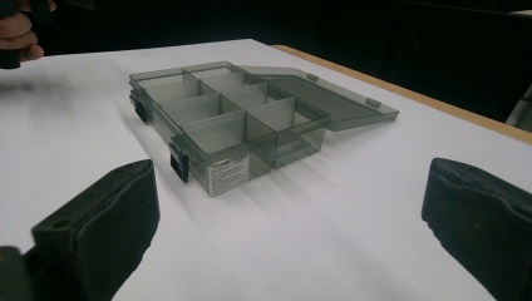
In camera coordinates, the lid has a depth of 356 mm.
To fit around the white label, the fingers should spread 34 mm.
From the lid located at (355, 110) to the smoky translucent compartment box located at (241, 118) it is 176 mm.
